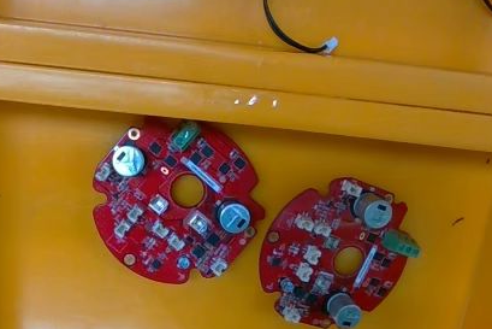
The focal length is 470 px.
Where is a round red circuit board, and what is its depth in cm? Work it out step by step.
Pixel: (143, 223)
Edge pixels: (112, 149), (239, 252)
Span in the image = sqrt((239 - 112)**2 + (252 - 149)**2) = 164 px
True span ~ 9.0 cm
Distance from the camera = focal length * true span / span in the image = 470 * 9.0 / 164 = 25.8 cm
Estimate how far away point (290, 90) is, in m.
0.194
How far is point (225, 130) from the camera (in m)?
0.262
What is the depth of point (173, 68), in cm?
19.1
